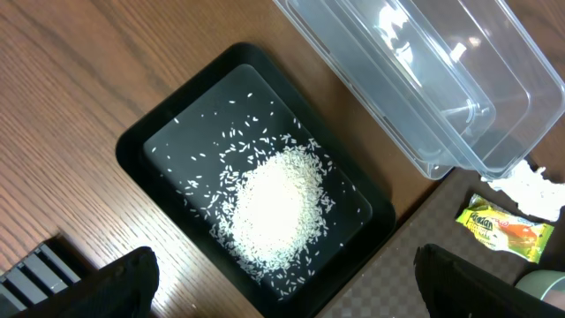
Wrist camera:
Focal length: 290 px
Question: Forward distance along the gripper's pointing direction, fingertips to the black tray @ (177, 133) (cm)? Answer in JSON.
Answer: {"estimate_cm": 23.5}

Question: Determine the left-right offset of the black tray @ (177, 133) from the fingertips. (in cm) Answer in JSON. Positive means right.
Answer: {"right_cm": -12.2}

